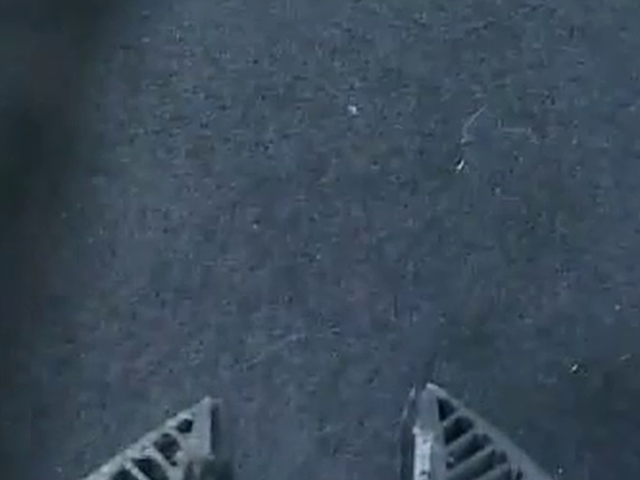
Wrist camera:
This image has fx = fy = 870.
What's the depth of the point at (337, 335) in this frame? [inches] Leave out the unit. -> 7
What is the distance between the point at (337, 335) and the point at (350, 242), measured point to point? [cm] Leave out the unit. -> 2
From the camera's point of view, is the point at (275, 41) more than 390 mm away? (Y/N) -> N.
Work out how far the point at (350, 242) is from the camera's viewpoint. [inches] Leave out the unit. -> 8
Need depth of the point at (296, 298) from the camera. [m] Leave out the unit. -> 0.19
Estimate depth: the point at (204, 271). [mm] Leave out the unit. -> 191
